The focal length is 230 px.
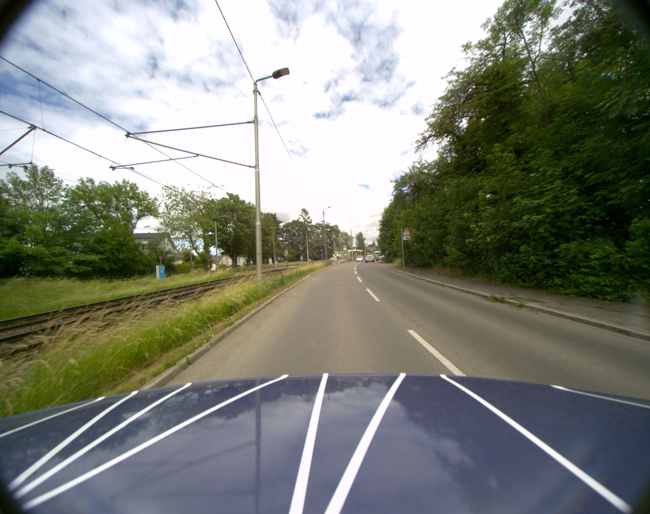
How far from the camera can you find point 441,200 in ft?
46.0

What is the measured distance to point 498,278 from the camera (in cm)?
966

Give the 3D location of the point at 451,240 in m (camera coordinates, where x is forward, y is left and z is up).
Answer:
(12.74, -6.96, 1.07)

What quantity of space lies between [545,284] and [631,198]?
302 cm

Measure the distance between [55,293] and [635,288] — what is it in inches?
979

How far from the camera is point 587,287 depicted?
6360 mm

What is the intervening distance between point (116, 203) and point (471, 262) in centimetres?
5263

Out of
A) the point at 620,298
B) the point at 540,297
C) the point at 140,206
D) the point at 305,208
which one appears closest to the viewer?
the point at 620,298

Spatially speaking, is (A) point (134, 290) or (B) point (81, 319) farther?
(A) point (134, 290)

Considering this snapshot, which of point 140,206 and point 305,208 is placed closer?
point 140,206

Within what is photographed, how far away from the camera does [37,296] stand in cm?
1283

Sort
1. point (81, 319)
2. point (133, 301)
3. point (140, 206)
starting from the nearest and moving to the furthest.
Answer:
1. point (81, 319)
2. point (133, 301)
3. point (140, 206)

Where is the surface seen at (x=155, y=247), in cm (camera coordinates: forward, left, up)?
(4445, 3319, 235)

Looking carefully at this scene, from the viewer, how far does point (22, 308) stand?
411 inches

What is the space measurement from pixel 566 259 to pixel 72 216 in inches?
1704

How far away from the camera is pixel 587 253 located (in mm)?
6072

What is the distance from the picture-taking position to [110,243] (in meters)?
30.3

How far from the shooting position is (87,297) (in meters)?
12.9

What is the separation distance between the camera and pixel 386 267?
2590cm

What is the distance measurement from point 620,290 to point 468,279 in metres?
5.98

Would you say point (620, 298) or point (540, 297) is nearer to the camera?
point (620, 298)

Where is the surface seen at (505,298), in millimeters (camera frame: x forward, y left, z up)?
(7388, -5800, -1265)

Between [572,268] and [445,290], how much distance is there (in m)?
4.04
